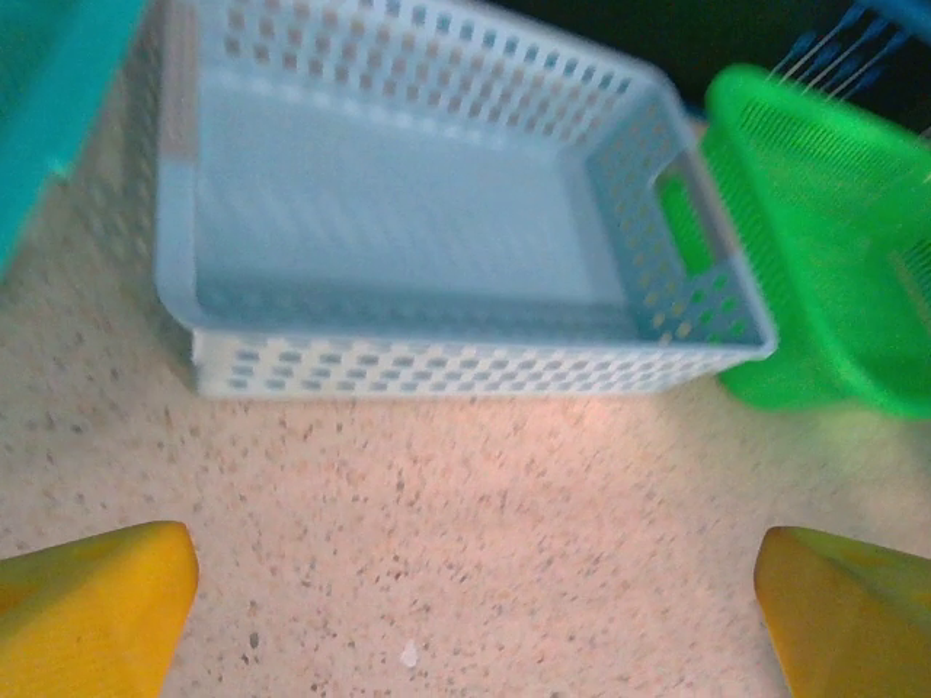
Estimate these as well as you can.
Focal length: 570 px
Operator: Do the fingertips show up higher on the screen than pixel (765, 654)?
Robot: Yes.
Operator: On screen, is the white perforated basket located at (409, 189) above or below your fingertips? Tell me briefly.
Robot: In the camera image, the white perforated basket located at (409, 189) is above the fingertips.
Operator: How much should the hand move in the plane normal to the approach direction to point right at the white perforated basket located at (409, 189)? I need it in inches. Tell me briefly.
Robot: About 1.6 inches left and 0.1 inches up.
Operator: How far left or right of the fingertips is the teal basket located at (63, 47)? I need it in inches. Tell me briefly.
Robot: Should be 4.8 inches left.
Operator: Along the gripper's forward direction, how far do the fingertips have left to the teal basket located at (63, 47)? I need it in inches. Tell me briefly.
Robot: The teal basket located at (63, 47) is 4.6 inches ahead.
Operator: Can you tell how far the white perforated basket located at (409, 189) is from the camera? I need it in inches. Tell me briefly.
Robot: Depth: 13.4 inches.
